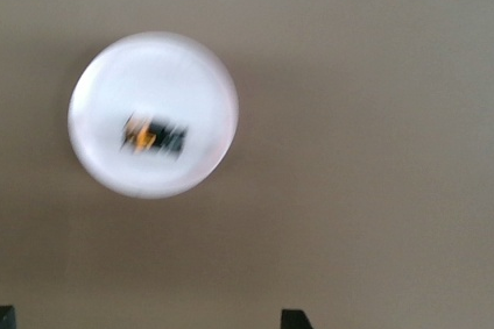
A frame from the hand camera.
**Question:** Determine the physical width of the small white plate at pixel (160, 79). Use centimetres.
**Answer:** 19.0

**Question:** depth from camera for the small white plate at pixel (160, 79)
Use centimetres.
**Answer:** 50.9

